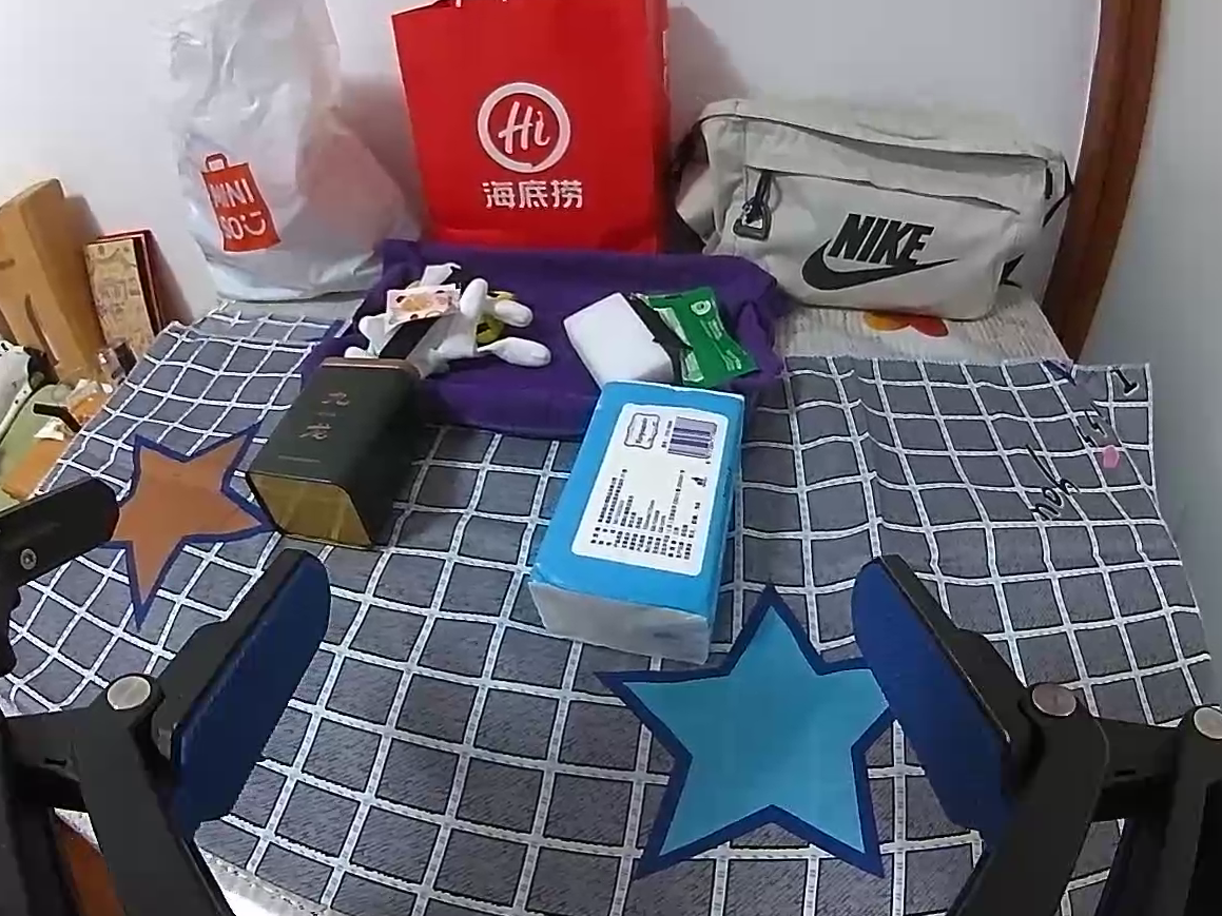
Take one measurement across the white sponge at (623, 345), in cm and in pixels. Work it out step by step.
True size ≈ 5.2 cm
Edges: (588, 369), (649, 329)
Apparent size = sqrt((649 - 588)^2 + (369 - 329)^2) = 73 px
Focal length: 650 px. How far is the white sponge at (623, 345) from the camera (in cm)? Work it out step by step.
Depth = focal length * true size / apparent size = 650 * 5.2 / 73 = 46.3 cm
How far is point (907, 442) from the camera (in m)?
0.43
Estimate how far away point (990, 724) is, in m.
0.06
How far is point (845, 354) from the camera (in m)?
0.51
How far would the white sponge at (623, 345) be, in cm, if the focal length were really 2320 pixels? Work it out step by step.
Depth = focal length * true size / apparent size = 2320 * 5.2 / 73 = 165.3 cm
